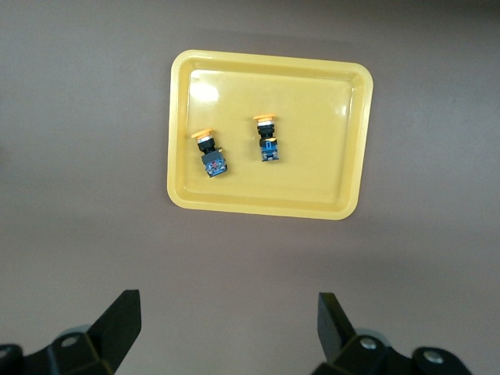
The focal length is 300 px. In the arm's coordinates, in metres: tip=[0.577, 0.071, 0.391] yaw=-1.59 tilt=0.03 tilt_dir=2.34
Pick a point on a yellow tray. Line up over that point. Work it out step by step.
Yellow tray: at (320, 99)
Where the gripper would land: (247, 192)
Error right in the image: about 0.129 m
Error up in the image: about 0.163 m
Image right, in the arm's axes = (cos(yaw), sin(yaw)) = (cos(-1.59), sin(-1.59)) = (-0.019, -1.000)
Image up, in the arm's axes = (-sin(yaw), cos(yaw)) = (1.000, -0.019)
Move = error right * image right + error up * image up = 0.129 * (-0.019, -1.000) + 0.163 * (1.000, -0.019) = (0.161, -0.132) m
Goal = tip + move = (0.577, 0.071) + (0.161, -0.132) = (0.738, -0.061) m
Distance to move = sqrt(0.161^2 + (-0.132)^2) = 0.208 m
Already lined up (within 0.02 m)? 0.208 >= 0.02, so no
